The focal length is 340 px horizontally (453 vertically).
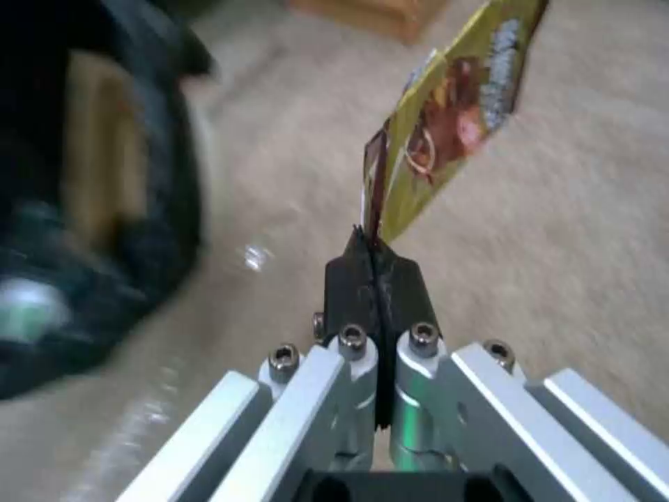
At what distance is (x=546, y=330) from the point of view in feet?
1.411

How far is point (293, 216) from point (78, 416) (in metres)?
0.369

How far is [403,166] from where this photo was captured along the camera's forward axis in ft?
0.445

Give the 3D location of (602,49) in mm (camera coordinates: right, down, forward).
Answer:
(573, -328, 726)

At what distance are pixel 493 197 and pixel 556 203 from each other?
93 mm

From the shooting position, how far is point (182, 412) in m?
0.434

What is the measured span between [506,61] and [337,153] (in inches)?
20.38

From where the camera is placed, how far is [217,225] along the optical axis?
598mm

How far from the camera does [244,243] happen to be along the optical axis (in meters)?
0.570

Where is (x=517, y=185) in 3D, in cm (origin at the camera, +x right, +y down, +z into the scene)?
(30.1, -8.4, 56.0)

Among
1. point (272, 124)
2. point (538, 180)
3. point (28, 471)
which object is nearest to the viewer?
point (28, 471)

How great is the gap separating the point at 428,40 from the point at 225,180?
0.544 meters

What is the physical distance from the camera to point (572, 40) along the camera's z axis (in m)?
0.755

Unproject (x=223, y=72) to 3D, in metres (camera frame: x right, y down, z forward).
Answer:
(-0.290, -0.348, 0.874)

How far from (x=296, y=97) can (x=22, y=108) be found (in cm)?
53.8

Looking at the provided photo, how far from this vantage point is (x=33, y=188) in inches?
12.39

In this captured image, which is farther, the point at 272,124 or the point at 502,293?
the point at 272,124

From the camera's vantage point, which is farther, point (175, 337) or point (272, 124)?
point (272, 124)

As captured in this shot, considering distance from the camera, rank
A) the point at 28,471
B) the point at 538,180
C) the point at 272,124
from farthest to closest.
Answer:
the point at 272,124 → the point at 538,180 → the point at 28,471

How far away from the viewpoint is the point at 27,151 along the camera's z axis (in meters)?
0.310

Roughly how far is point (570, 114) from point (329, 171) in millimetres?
457

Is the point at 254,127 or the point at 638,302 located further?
the point at 254,127

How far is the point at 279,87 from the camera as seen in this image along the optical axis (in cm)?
80.6
